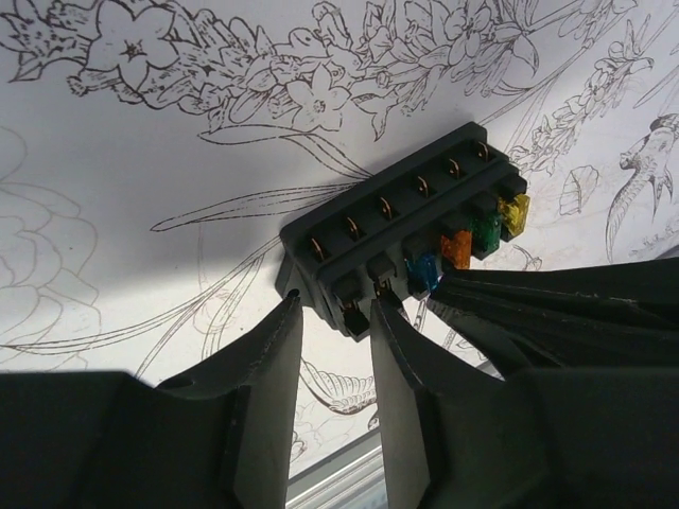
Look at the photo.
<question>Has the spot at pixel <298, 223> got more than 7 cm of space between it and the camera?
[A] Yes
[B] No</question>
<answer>A</answer>
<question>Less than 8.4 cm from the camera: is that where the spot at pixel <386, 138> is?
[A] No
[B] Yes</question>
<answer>A</answer>
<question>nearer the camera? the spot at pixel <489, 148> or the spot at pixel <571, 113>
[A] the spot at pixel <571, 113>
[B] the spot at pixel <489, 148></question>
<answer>B</answer>
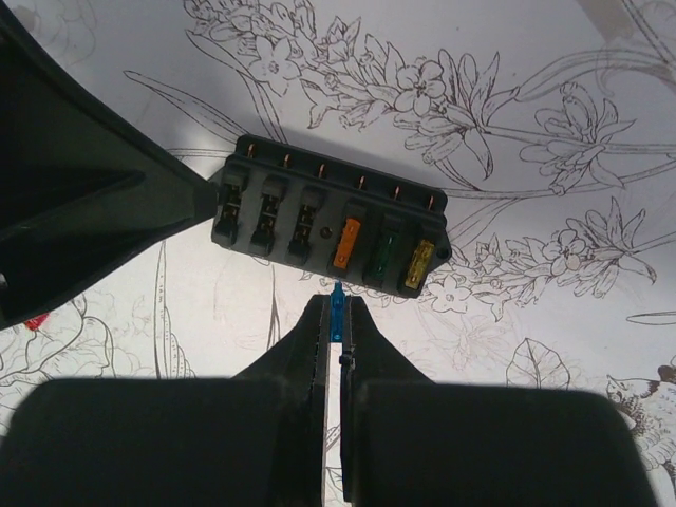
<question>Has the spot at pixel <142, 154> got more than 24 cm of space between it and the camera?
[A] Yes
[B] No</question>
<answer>B</answer>
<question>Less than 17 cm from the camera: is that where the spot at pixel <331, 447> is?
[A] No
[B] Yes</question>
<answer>A</answer>
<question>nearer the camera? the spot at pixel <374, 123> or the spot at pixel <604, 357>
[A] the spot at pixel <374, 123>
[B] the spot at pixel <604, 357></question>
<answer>A</answer>
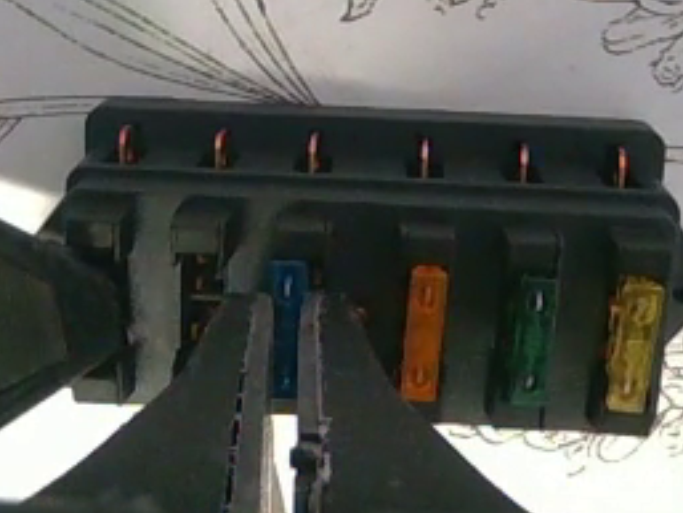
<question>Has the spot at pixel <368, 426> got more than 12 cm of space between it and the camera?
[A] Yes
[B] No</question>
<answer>B</answer>
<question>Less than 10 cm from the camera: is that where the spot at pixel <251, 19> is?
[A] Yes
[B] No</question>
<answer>B</answer>
